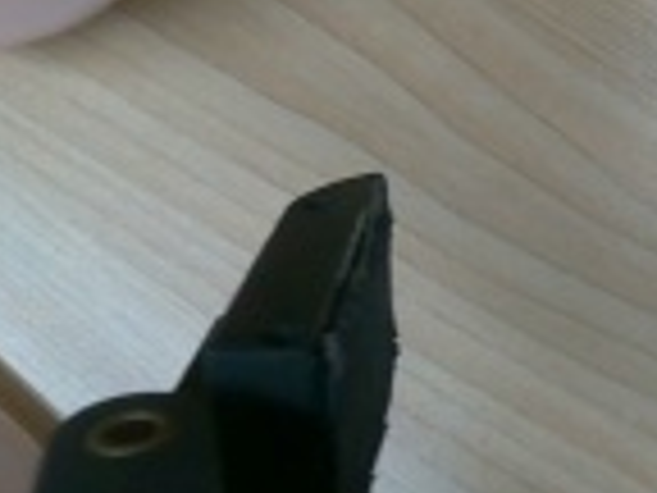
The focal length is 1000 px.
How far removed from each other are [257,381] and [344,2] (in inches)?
5.72

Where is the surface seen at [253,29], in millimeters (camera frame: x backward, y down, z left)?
(-211, -45, 15)

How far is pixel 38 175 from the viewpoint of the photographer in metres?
0.22

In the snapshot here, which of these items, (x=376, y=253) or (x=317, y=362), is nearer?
(x=317, y=362)

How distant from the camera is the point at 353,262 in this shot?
0.298 feet

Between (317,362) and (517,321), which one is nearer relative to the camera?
(317,362)

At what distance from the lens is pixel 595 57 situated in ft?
0.65

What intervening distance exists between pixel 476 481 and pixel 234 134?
0.09 metres

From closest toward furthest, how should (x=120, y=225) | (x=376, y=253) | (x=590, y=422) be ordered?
1. (x=376, y=253)
2. (x=590, y=422)
3. (x=120, y=225)

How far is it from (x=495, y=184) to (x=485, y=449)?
0.05 metres

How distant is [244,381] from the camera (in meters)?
0.08

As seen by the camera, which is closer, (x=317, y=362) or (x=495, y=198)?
(x=317, y=362)

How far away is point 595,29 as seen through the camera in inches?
7.78

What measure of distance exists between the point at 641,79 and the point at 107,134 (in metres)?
0.11

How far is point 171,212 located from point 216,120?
0.02 meters

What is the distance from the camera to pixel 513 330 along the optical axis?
19.6cm

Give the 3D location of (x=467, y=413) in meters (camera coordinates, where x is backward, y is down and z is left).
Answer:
(-0.196, 0.033, -0.028)

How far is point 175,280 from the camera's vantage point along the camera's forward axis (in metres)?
0.21

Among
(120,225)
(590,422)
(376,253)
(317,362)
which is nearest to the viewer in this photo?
(317,362)

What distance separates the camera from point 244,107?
210 mm

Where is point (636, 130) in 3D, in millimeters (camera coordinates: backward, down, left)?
(-194, -24, -63)

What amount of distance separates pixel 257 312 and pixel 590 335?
0.413ft

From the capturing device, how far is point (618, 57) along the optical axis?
0.20 meters
